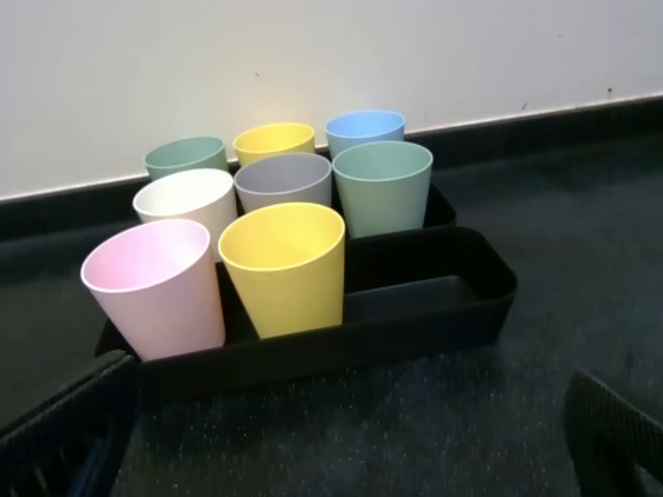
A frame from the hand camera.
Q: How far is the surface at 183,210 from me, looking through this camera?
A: Its depth is about 34.0 centimetres.
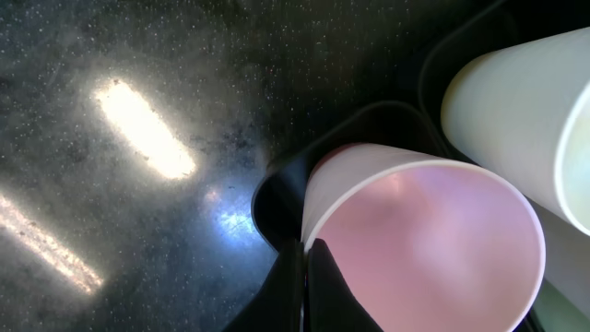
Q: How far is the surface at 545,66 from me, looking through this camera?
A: Its depth is about 11.2 centimetres.
